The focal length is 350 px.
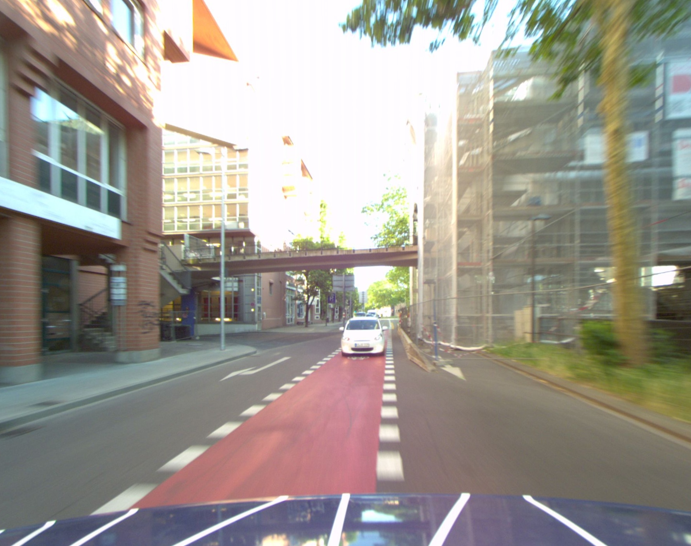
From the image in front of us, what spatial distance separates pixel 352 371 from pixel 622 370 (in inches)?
253

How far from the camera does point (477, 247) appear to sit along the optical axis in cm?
1542

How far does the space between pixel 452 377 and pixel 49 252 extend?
41.7ft

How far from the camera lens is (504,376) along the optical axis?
8.80m

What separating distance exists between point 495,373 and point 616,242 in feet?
14.0

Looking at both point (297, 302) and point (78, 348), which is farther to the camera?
point (297, 302)

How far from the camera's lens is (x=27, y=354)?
7.69m

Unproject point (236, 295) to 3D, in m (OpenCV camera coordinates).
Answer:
(-11.53, 2.45, 37.48)

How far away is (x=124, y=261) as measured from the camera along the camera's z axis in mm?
10988

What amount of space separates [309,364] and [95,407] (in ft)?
21.3

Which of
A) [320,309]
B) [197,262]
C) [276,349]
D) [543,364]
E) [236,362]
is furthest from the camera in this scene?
[320,309]

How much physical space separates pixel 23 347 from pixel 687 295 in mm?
26909

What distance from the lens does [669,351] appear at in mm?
6041

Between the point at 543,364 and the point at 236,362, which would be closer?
the point at 543,364

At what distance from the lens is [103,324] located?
15181 millimetres

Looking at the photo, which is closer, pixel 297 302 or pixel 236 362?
pixel 236 362

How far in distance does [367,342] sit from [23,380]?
32.7 feet

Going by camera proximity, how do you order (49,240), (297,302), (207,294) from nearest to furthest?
1. (49,240)
2. (207,294)
3. (297,302)

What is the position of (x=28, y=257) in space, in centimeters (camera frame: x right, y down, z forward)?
(-706, -31, 798)

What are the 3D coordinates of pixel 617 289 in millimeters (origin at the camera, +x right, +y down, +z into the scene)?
(4996, 322, 6504)

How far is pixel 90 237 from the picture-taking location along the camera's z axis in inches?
378

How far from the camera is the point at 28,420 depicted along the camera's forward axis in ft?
18.2

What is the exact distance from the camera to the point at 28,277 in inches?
312
